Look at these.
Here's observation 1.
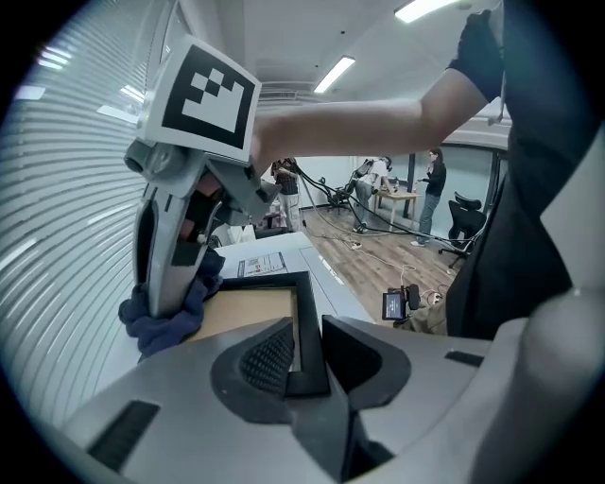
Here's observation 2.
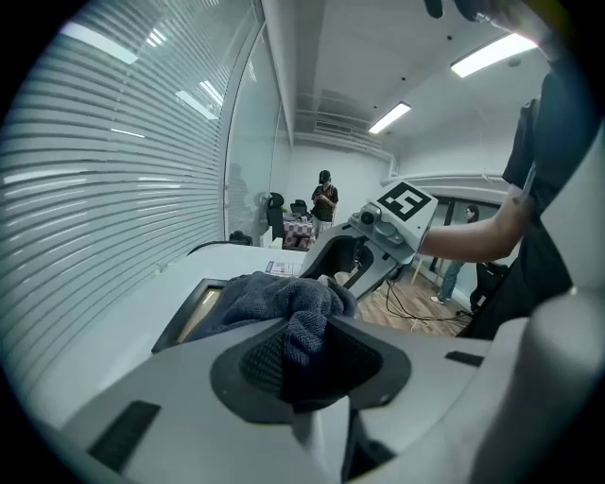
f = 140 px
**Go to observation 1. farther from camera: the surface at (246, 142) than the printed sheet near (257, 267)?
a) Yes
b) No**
b

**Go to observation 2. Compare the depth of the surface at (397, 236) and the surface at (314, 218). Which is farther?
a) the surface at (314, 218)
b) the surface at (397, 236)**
a

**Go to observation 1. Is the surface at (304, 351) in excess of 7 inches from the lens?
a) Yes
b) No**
b

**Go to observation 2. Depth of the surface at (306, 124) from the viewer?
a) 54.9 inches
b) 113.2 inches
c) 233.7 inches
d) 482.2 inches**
b

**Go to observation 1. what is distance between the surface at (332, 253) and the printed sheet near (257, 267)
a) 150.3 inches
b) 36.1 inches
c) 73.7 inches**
c

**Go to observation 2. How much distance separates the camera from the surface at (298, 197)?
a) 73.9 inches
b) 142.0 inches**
b

